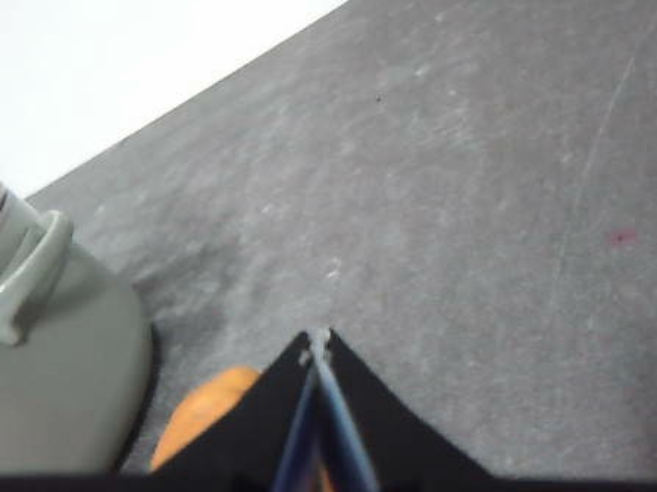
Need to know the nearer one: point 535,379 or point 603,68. point 535,379
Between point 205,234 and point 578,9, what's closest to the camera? point 578,9
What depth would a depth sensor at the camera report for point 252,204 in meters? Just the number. 0.52
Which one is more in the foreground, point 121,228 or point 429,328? point 429,328
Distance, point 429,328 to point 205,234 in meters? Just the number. 0.27
